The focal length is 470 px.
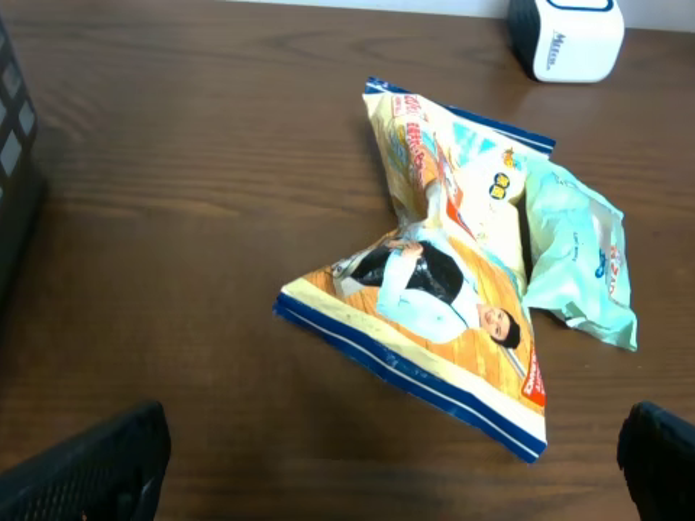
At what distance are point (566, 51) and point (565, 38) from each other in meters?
0.013

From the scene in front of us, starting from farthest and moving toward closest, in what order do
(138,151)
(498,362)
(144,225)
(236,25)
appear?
1. (236,25)
2. (138,151)
3. (144,225)
4. (498,362)

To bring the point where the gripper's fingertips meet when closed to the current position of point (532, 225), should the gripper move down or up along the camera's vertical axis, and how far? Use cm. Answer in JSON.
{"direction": "up", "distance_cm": 5.5}

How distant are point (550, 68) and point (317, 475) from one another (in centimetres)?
41.6

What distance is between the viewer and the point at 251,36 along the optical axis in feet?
1.554

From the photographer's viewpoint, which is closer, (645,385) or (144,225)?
(645,385)

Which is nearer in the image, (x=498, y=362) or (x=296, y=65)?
(x=498, y=362)

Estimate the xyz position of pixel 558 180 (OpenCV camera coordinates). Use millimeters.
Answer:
(129, -49, 277)

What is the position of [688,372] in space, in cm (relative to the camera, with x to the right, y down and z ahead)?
(18.8, 6.2, 24.1)

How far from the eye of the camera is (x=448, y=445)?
214mm

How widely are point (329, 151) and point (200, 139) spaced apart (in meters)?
0.095

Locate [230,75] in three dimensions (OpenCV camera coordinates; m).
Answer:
(-0.101, -0.161, 0.421)

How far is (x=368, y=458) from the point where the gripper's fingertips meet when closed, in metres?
0.127

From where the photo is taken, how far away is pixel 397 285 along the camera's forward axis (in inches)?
7.62

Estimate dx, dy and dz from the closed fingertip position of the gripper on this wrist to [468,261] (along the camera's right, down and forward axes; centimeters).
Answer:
(4.5, -3.3, 10.8)

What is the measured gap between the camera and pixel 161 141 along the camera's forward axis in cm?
35.5

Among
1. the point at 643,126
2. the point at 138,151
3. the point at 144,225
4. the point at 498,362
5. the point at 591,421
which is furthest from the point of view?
the point at 643,126

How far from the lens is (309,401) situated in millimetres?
227

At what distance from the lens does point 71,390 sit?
228 millimetres

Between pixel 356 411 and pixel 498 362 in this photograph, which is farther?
pixel 356 411

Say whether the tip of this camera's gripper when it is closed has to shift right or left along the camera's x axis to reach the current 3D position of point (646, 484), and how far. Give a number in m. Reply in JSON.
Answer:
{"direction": "right", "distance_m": 0.046}

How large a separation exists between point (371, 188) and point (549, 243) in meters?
0.131

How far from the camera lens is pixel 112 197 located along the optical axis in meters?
0.314

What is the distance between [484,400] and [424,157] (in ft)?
0.395

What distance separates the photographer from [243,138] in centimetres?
36.3

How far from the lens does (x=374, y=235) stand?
30.1cm

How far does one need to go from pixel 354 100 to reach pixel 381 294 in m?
0.259
